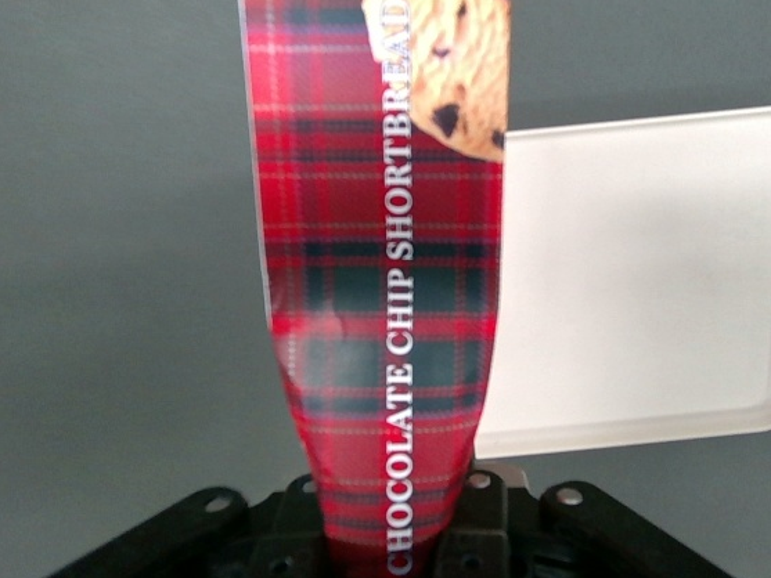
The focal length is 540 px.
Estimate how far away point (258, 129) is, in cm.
8.7
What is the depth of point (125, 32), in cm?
36.8
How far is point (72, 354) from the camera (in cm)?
43.9
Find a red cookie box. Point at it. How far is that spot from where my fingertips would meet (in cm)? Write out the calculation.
Where the fingertips would meet: at (404, 433), depth ≈ 16.3 cm
Red cookie box: at (385, 268), depth ≈ 9.2 cm
Forward = object depth − fingertip depth = 9.2 − 16.3 = -7.1 cm
Right of the fingertips ≈ 0.2 cm
Down from the fingertips ≈ -5.1 cm
Distance = √(forward² + right² + down²) = √((-7.1)² + 0.2² + (-5.1)²) = 8.7 cm
